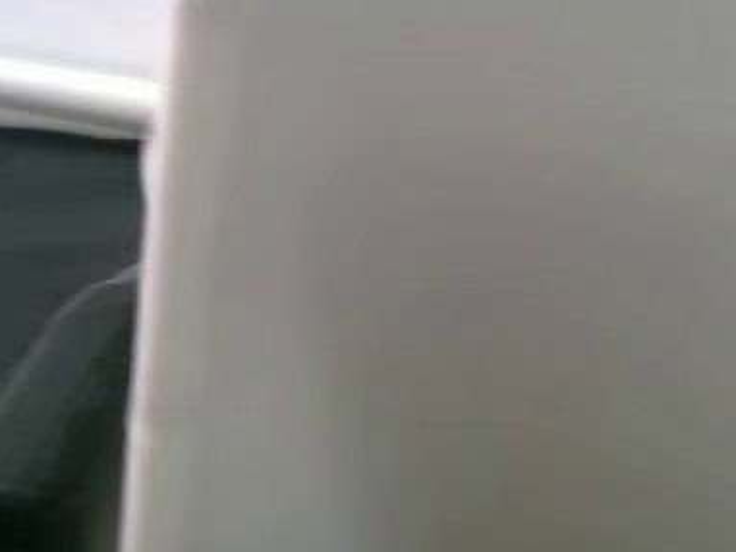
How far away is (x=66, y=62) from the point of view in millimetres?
602

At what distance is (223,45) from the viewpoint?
2.04 inches

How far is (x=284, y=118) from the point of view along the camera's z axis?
0.178ft

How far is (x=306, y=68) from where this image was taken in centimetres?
5.3

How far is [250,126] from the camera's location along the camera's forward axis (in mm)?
55

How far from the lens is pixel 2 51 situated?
0.611 metres

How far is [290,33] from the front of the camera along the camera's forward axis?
0.052m
